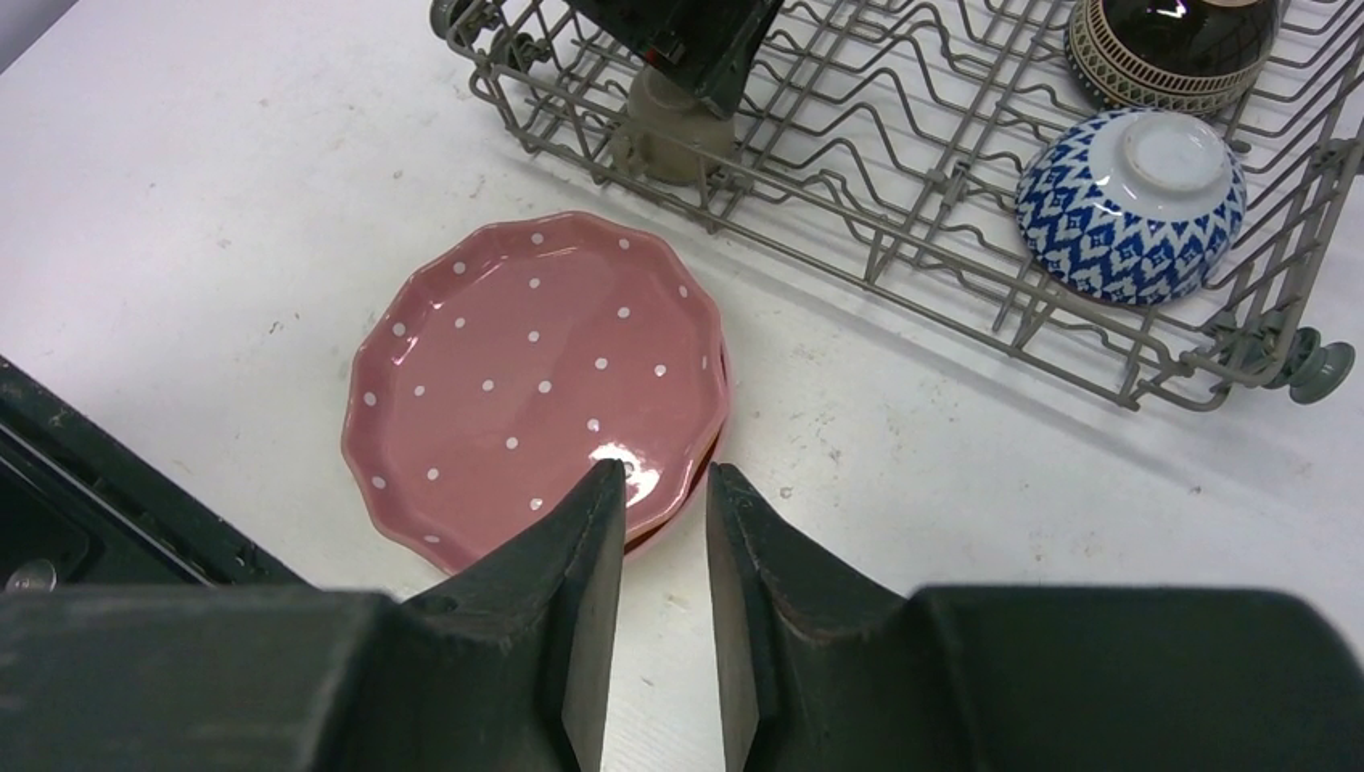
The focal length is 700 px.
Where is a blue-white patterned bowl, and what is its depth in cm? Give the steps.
Position in the image: (1129, 200)
Opposite edges: (1070, 130), (1200, 283)
Apparent size = √((1200 - 1070)² + (283 - 130)²) = 201 px
Real size ≈ 10.7 cm
Distance = focal length × real size / apparent size = 700 × 10.7 / 201 = 37.3 cm
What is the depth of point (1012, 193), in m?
0.416
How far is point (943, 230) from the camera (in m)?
0.418
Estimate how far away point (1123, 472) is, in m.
0.361
